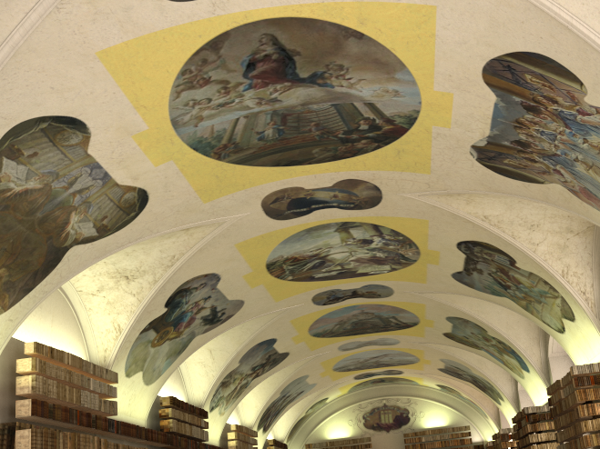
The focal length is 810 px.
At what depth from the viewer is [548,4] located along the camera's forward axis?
9.09 metres

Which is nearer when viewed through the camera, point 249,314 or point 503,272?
point 503,272

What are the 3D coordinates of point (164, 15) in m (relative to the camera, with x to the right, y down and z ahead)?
(-1.62, -2.51, 9.98)

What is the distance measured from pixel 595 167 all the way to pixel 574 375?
6.27 metres

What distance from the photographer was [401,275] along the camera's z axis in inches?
855

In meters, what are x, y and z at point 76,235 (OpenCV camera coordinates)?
(-3.70, 0.20, 13.73)

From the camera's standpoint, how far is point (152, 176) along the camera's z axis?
13.5m

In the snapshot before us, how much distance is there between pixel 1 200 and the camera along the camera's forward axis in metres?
11.7

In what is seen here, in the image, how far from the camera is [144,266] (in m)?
17.0

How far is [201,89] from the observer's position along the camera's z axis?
11.7m

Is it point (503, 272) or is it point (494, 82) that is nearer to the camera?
point (494, 82)

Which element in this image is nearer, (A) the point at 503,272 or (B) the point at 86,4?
(B) the point at 86,4

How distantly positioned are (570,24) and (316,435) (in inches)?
1383

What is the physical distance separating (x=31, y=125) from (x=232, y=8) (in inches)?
123

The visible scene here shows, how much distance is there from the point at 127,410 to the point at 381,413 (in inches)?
955

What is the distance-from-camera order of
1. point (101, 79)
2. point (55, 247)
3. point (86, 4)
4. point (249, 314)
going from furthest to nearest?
1. point (249, 314)
2. point (55, 247)
3. point (101, 79)
4. point (86, 4)

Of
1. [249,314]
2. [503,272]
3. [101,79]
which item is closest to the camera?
[101,79]

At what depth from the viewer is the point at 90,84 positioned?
10.8 m

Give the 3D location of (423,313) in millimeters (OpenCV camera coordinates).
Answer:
(3969, 2847, 25600)

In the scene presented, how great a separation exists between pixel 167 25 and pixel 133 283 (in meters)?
8.21

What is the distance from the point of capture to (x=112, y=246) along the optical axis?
582 inches

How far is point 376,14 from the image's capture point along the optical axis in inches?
401

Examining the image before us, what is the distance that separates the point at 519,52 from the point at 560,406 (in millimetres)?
10644
